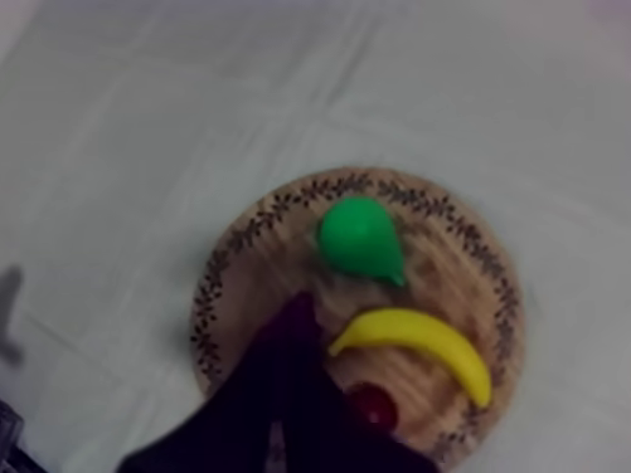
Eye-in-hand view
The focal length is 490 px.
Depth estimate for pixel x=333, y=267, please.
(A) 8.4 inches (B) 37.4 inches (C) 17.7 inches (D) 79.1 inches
C
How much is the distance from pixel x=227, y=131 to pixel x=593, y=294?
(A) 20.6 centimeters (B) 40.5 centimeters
B
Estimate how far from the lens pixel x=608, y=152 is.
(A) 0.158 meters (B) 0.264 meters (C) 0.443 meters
C
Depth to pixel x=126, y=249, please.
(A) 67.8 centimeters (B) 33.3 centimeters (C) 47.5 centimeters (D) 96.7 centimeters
C
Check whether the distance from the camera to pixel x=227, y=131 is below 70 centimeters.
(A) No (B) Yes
B
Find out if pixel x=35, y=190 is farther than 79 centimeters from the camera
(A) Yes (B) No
B
